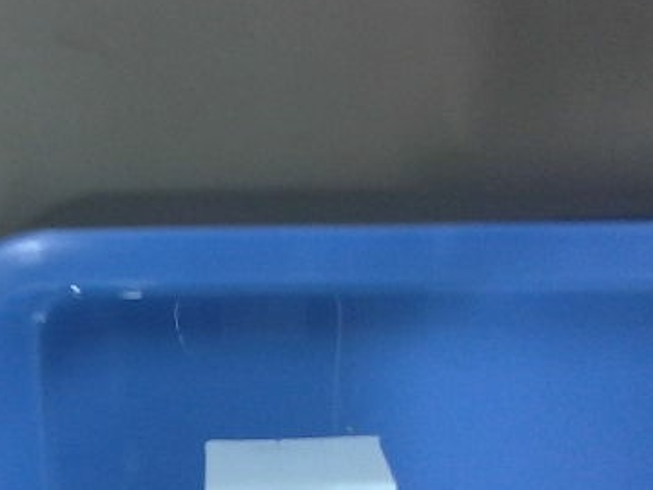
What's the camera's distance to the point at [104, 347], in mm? About 224 millimetres.
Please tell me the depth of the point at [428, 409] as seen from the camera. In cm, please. About 23.9 centimetres.
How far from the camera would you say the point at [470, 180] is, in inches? About 8.9 inches.
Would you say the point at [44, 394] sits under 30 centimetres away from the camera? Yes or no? Yes.
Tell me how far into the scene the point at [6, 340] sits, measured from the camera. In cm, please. About 21.4 centimetres.
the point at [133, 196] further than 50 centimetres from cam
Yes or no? No.
